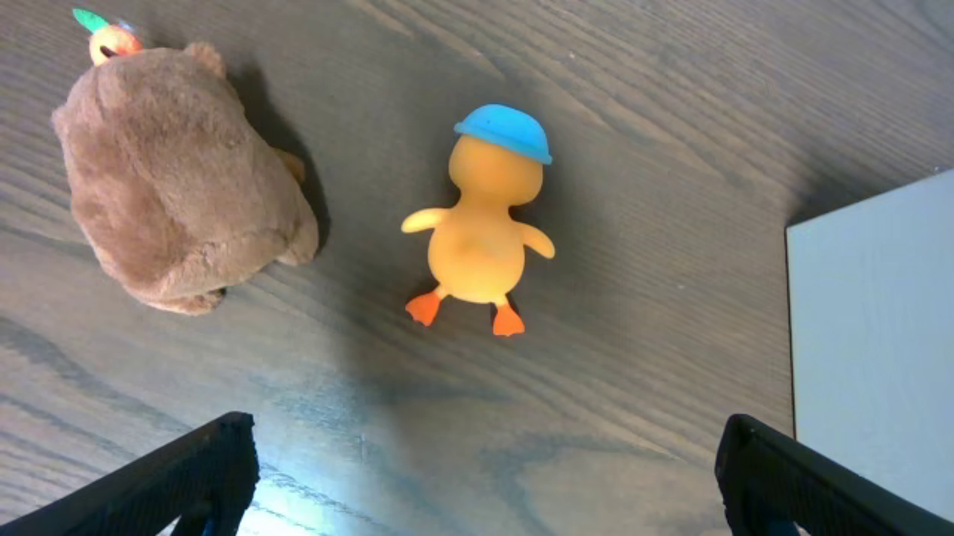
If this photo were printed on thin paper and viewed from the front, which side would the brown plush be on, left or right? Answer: left
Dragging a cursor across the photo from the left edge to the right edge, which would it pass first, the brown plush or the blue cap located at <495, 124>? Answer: the brown plush
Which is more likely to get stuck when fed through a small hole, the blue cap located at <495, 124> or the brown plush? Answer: the brown plush
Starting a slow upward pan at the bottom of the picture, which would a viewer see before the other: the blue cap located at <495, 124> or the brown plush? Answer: the brown plush
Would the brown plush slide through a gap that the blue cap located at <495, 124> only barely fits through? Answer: no
